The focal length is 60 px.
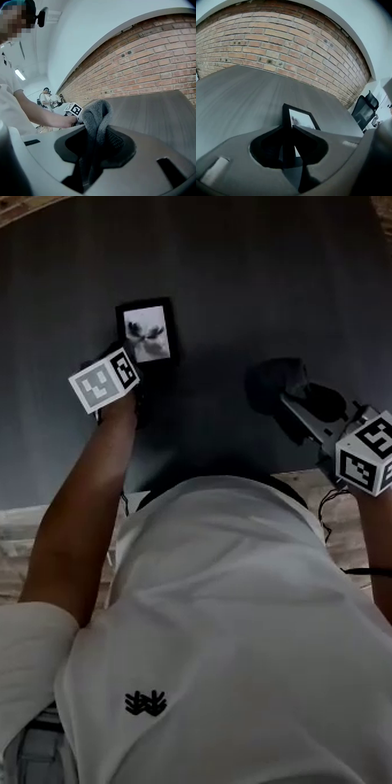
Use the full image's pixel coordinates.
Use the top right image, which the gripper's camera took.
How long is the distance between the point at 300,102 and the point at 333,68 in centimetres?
54.6

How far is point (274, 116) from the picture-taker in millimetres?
165

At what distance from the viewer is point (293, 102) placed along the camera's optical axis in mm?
257

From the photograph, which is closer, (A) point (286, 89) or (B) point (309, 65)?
(A) point (286, 89)

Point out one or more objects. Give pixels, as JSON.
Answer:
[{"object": "black office chair", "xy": [364, 111]}, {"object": "brick wall", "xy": [282, 42]}]

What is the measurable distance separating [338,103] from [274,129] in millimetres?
661

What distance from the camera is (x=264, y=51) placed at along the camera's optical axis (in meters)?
0.368

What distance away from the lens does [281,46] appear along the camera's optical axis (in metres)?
0.365

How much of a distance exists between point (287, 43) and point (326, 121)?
22.96 inches

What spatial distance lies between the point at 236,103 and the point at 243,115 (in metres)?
0.058

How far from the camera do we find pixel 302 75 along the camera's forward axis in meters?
0.531

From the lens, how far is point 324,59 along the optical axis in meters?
0.453

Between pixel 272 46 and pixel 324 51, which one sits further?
pixel 324 51

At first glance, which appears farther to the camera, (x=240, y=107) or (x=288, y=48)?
(x=288, y=48)

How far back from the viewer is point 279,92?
10.86 inches

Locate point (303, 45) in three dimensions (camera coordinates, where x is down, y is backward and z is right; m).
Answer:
(-0.431, -0.375, 0.089)

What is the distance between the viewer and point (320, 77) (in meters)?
0.556

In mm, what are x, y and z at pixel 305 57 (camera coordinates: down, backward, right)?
(-345, -439, 103)
